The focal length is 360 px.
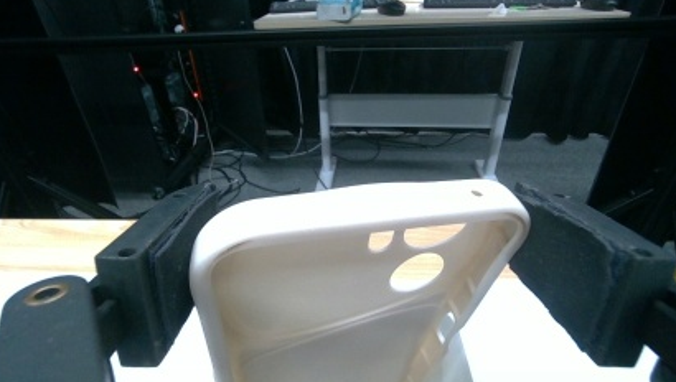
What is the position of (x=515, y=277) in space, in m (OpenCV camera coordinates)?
(0.144, 0.070, 0.291)

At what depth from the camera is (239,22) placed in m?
1.435

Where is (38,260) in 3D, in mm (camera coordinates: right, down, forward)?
(-299, 70, 351)

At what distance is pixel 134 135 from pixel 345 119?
883mm

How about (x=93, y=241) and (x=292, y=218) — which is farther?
(x=93, y=241)

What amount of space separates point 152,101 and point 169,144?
0.213 meters

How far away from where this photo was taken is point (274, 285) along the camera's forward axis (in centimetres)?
8.2

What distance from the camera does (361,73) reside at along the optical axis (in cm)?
165.1

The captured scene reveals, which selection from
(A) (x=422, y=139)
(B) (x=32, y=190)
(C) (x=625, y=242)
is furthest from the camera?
(A) (x=422, y=139)

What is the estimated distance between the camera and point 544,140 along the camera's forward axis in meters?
2.004

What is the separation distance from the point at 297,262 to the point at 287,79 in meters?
1.765

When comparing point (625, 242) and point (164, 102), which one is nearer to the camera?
point (625, 242)

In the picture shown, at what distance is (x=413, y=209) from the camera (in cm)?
7.7

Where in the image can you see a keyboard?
(495, 0)

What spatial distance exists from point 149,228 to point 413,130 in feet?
6.747

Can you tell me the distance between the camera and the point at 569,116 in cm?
188.9

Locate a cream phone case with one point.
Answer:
(356, 284)

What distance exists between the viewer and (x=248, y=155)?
197.9 centimetres

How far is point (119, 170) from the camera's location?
1501 millimetres
